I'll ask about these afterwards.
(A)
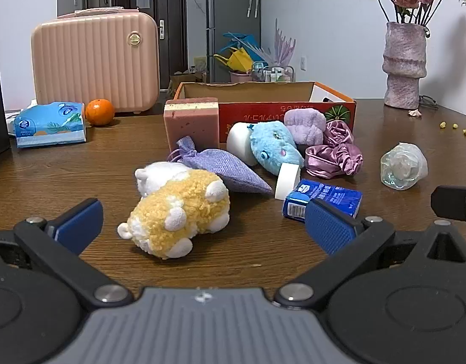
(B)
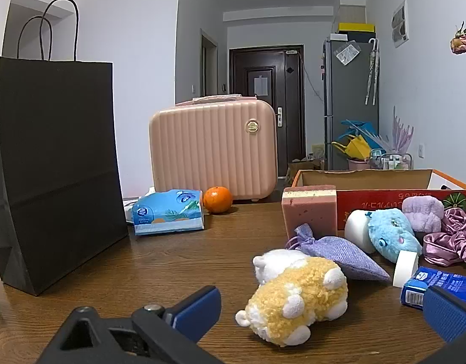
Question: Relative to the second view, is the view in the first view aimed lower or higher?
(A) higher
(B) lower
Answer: (B)

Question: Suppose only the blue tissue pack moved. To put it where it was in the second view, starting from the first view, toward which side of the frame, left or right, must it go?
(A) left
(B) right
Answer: (B)

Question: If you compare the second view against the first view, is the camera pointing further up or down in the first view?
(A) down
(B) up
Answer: (A)

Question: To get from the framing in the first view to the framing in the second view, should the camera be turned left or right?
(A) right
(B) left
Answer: (B)

